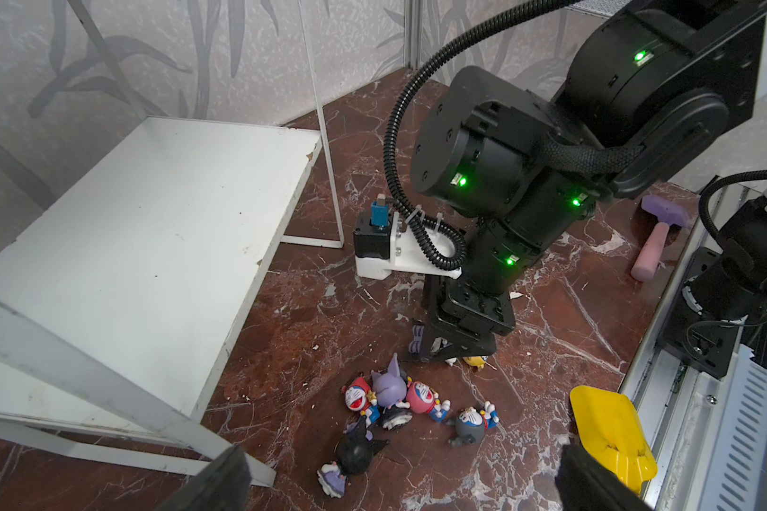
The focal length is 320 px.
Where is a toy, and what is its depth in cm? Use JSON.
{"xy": [355, 450], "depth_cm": 28.7}
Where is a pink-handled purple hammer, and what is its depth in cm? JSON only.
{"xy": [664, 209], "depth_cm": 50.7}
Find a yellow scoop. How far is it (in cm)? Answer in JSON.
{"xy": [610, 432], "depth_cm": 30.9}
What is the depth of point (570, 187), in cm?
20.0
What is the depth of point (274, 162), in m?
0.311
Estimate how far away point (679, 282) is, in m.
0.444
